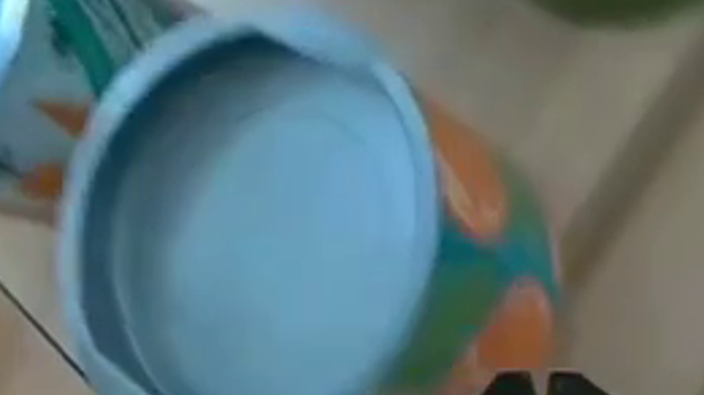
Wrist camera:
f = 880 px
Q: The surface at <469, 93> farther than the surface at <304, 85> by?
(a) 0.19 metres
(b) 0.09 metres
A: (b) 0.09 metres
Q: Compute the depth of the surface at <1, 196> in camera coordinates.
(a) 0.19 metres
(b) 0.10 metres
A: (a) 0.19 metres
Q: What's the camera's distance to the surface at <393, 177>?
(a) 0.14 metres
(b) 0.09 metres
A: (a) 0.14 metres
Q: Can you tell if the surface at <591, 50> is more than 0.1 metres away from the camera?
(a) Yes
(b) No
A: (a) Yes
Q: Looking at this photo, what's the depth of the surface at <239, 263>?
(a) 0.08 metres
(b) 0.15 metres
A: (b) 0.15 metres
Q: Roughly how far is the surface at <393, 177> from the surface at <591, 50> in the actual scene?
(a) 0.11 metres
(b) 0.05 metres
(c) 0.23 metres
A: (a) 0.11 metres
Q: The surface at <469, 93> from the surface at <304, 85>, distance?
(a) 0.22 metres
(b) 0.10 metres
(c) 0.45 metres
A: (b) 0.10 metres
